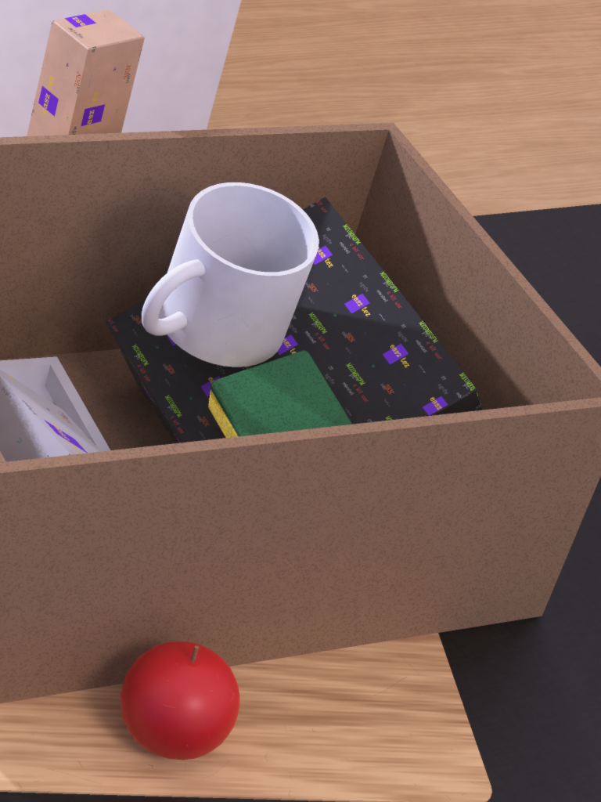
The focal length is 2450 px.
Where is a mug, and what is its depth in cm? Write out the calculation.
Pixel: (224, 293)
Opposite edges: (197, 357), (274, 191)
Apparent size = sqrt((274 - 197)**2 + (357 - 191)**2) = 183 px
Real size ~ 11.1 cm
Distance = focal length * real size / apparent size = 2450 * 11.1 / 183 = 148.6 cm
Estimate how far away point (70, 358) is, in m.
1.61
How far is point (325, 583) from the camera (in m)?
1.41
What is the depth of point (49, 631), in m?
1.32
